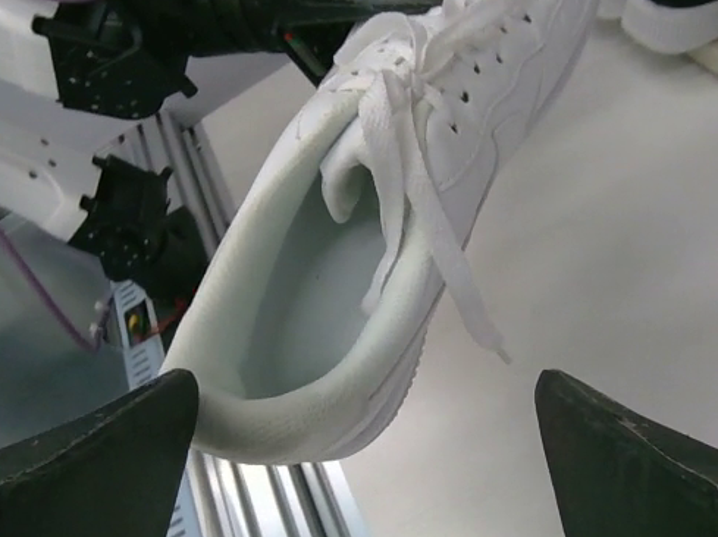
The distance from the spot at (589, 346) to the heel collar @ (278, 423) is 33.8 cm.
Weighing the spot at (532, 283) against the heel collar @ (278, 423) for camera distance, the nearer is the heel collar @ (278, 423).
The distance from the spot at (329, 65) to the spot at (146, 69) is 12.6 cm.
The camera sees the spot at (589, 346) at a depth of 42.2 cm.
From the viewpoint of this photo, the spot at (614, 154) is 50.2 cm away.
As far as I can tell, the spot at (329, 65) is 29.8 cm from the camera.
